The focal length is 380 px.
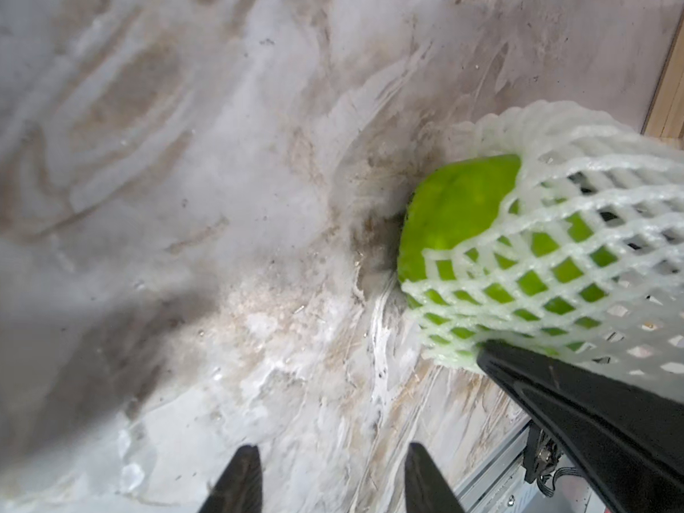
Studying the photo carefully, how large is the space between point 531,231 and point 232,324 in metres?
0.094

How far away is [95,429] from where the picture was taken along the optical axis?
3.93 inches

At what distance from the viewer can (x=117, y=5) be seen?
0.080m

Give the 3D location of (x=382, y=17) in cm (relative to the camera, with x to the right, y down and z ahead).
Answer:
(1.3, -7.4, 12.6)

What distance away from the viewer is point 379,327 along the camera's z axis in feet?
0.553

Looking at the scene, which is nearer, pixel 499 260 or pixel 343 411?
pixel 499 260

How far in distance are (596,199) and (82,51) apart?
13.1cm

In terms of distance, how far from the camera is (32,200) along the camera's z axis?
0.079 m

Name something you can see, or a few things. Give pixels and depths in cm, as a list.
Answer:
- apple (453, 222): 12.9 cm

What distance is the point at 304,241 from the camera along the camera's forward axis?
0.424 ft

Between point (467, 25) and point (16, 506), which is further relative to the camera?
point (467, 25)

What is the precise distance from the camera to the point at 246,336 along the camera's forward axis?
123 millimetres

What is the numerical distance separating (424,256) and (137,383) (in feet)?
0.313

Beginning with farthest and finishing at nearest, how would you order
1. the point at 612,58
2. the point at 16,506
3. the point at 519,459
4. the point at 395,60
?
the point at 519,459 > the point at 612,58 > the point at 395,60 > the point at 16,506

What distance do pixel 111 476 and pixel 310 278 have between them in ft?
0.253

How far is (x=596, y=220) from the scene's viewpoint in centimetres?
10.9

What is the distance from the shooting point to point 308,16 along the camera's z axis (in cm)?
10.9

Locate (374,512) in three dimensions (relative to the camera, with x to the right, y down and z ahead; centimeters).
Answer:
(1.7, 12.7, 20.8)
